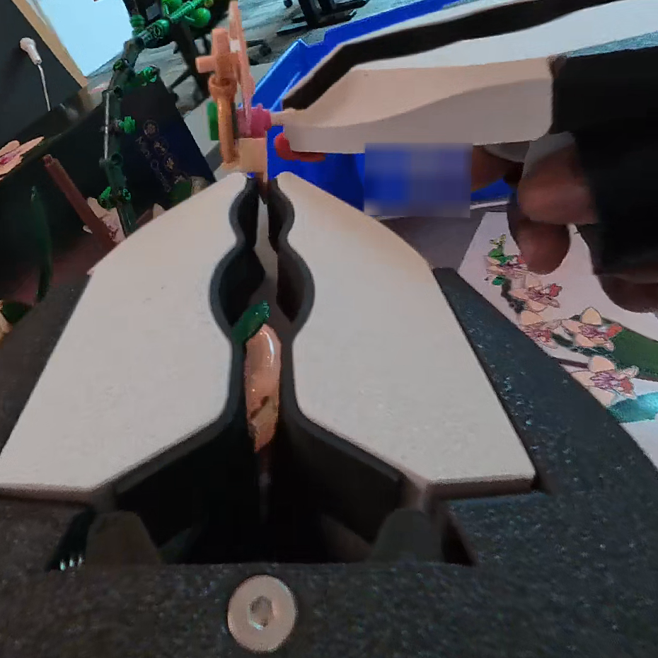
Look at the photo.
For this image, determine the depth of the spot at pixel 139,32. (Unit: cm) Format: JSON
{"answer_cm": 24.9}
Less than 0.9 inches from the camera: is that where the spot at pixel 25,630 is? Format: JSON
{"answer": false}
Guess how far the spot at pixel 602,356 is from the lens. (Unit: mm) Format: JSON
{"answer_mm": 317}
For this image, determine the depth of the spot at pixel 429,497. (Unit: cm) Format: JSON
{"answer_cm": 6.9}
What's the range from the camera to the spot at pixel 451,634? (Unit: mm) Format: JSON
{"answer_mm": 56}
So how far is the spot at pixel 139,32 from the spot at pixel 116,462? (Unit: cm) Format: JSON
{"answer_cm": 25.1}
